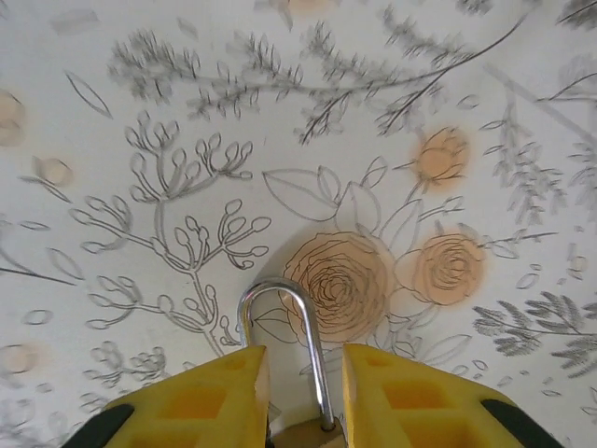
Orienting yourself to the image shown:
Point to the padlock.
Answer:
[308, 435]

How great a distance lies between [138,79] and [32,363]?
3.43 inches

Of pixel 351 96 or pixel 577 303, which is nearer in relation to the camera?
pixel 351 96

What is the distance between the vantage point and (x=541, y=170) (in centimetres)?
13.1

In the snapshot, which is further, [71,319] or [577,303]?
[577,303]

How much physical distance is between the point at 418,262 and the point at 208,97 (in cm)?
8.6

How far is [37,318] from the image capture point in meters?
0.10

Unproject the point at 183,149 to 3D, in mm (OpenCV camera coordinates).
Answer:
(-34, -21, 105)

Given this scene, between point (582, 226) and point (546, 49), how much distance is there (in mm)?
67

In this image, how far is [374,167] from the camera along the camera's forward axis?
0.12 m

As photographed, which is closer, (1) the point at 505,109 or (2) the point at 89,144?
(2) the point at 89,144

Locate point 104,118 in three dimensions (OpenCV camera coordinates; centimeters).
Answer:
(-5.4, -2.9, 10.0)

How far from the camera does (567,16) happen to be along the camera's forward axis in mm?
125

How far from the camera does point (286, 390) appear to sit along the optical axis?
0.401ft

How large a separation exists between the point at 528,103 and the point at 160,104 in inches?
4.80

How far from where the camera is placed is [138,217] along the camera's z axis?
0.10 meters

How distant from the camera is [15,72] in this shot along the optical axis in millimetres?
94

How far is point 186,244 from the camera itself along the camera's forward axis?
10.9cm
